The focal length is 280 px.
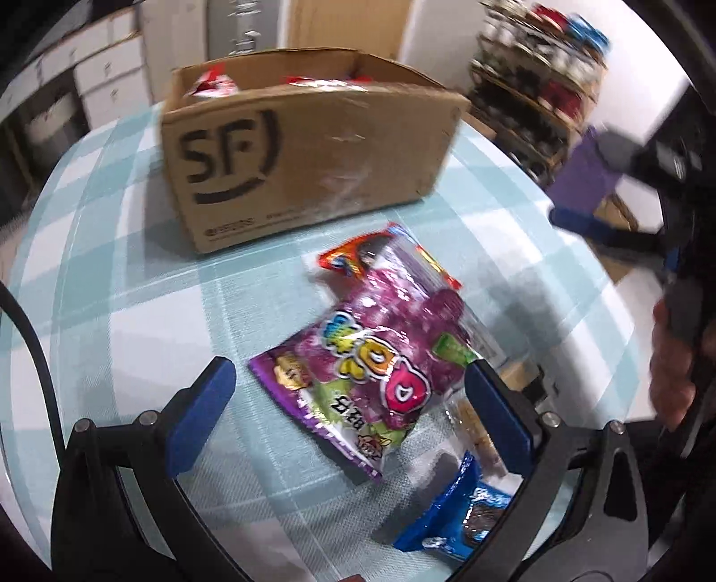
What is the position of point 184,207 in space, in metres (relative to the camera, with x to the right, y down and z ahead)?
(-0.094, -0.042, 0.131)

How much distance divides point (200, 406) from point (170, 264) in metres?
0.14

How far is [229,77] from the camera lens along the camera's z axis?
0.19 m

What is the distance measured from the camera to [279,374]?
13.9 cm

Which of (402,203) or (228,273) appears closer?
(228,273)

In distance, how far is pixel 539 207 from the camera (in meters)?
0.29

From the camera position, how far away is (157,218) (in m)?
0.19

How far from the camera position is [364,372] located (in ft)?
0.45

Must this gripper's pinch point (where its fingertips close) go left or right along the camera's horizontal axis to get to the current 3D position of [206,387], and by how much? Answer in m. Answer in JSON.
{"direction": "left", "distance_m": 0.047}

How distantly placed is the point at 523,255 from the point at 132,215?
1.230 ft

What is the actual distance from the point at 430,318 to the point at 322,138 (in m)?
0.12

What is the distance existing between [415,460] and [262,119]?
7.74 inches

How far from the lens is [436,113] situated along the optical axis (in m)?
0.16

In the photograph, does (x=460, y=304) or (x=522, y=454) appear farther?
(x=460, y=304)

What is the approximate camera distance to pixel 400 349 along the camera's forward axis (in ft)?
0.47

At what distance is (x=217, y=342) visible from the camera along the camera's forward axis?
0.482 feet

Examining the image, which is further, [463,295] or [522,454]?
[463,295]

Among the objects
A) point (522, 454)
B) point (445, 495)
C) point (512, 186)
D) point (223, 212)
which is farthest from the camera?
point (512, 186)

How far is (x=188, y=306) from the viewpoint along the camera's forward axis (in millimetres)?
155

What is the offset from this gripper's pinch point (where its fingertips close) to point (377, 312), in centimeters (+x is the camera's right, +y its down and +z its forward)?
(1.6, -1.8, 2.4)

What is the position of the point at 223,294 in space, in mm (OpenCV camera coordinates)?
(-81, 7, 163)

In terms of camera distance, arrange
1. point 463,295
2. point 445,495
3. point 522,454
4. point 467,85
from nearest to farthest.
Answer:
point 522,454 → point 445,495 → point 463,295 → point 467,85

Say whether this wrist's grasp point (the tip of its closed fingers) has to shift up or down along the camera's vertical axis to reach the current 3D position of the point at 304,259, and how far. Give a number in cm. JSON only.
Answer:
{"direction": "up", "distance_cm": 5.1}

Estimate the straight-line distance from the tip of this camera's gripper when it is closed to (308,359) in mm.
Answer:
24

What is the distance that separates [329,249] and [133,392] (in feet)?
0.54

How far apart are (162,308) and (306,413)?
11.6 centimetres

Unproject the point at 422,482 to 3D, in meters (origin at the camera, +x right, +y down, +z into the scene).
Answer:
(0.041, 0.112, 0.122)
